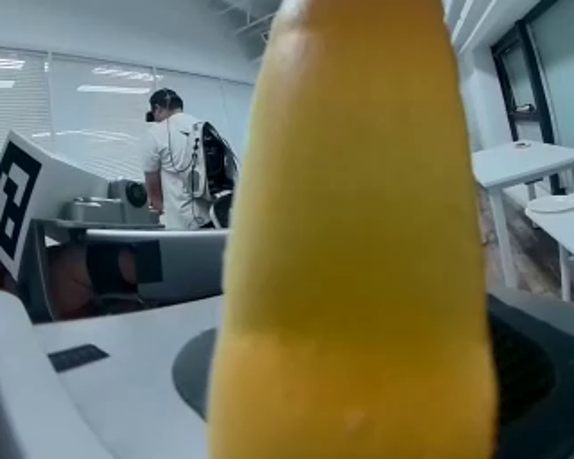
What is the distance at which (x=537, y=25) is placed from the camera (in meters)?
1.05

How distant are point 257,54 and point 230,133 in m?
1.58

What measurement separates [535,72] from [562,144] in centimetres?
67.2

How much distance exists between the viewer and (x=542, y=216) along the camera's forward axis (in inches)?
23.13

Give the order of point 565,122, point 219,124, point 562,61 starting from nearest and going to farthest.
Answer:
point 562,61, point 565,122, point 219,124

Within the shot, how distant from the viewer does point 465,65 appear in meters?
2.47

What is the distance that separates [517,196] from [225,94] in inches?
151.72

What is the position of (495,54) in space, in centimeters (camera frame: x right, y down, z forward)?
(217.7, -185.2, 191.9)

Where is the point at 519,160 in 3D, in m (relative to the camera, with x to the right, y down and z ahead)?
(1.270, -0.326, 1.108)

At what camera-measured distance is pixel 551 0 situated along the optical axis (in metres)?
0.75

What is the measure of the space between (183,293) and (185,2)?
389.2 centimetres

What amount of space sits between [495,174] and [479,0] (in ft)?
5.24

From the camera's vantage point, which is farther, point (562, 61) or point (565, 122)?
point (565, 122)

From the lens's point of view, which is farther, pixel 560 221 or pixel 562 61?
pixel 562 61

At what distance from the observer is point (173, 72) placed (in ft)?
9.10

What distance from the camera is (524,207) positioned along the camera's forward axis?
1.94 m

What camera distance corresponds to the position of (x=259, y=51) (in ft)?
13.20

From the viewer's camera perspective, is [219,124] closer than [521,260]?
No

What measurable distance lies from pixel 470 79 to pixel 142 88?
148.42 inches

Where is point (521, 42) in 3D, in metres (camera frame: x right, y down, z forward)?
(1.822, -1.477, 1.279)

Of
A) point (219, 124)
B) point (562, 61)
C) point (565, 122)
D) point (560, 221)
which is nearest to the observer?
point (560, 221)

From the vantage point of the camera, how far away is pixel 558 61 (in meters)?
1.00

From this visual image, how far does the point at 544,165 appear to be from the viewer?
889 millimetres
